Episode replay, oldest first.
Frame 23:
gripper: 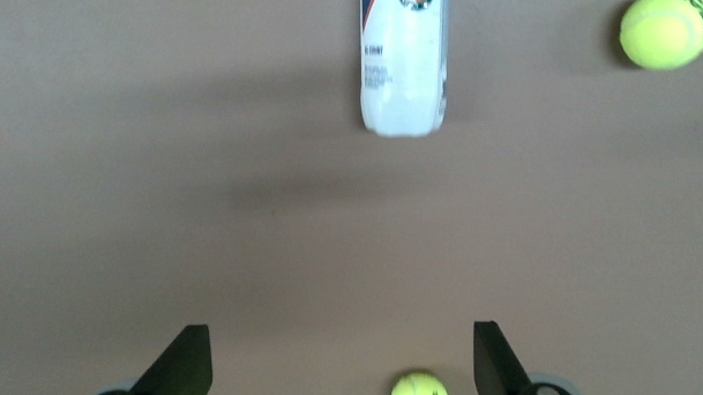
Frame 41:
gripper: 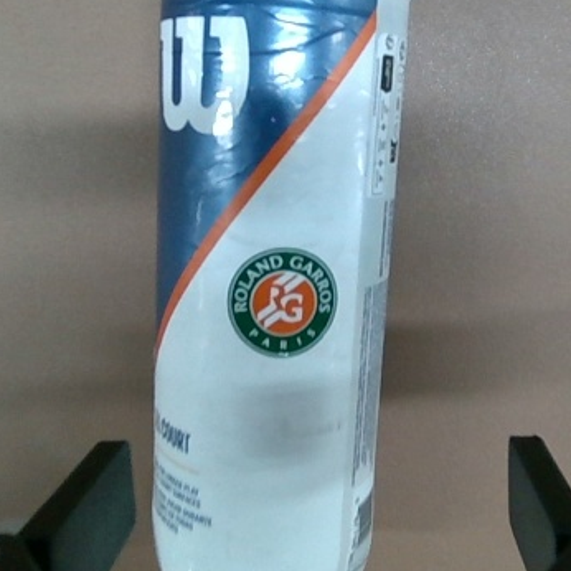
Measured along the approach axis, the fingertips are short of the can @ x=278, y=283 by 1.4cm.
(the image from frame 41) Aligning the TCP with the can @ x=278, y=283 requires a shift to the left.
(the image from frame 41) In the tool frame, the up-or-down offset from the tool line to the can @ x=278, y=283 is 4.1cm up.
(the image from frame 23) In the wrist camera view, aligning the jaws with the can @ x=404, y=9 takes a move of 3.8cm right and 15.8cm up.
